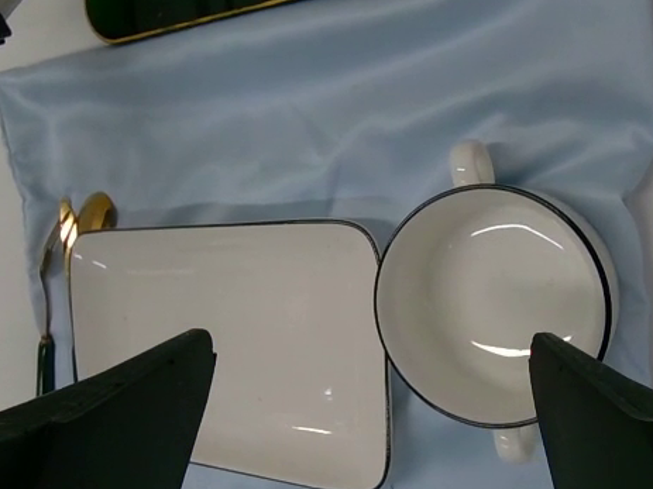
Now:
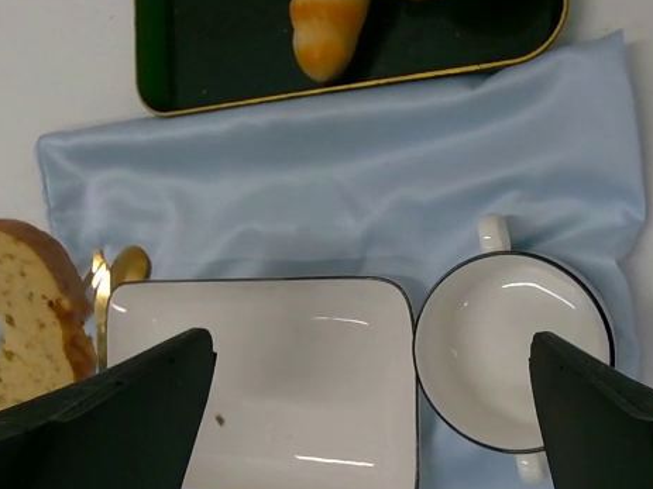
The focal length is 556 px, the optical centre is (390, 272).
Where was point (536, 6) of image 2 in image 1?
out of view
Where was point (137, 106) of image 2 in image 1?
[89, 34]
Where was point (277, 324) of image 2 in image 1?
[239, 276]
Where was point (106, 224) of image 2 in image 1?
[69, 169]
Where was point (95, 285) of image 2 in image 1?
[63, 237]
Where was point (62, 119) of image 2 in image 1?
[22, 54]
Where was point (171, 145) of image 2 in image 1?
[125, 77]
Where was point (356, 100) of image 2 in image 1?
[316, 11]
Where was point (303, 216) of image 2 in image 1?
[266, 152]
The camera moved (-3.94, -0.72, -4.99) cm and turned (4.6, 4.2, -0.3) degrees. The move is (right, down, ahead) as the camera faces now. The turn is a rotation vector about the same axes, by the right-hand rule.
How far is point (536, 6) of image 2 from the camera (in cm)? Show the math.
Same point in image 1: out of view, so can't triangulate
Depth by eye ≈ 32.6 cm
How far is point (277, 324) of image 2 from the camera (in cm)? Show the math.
Same point in image 1: (239, 276)
Lens distortion: small
Without the rotation = (239, 276) rotated by (-4.6, -4.2, 0.3) degrees = (193, 320)
Parallax in x = 193 - 277 = -84 px
Pixels from centre = 193 - 390 = -197 px
Depth = (focal length · move right - pixels from centre · move ahead) / parallax = (556 · (-3.94) - (-197) · (-4.99)) / (-84) = (-2190.64 - 983.03) / (-84) = -3173.67 / (-84) = 37.8 cm
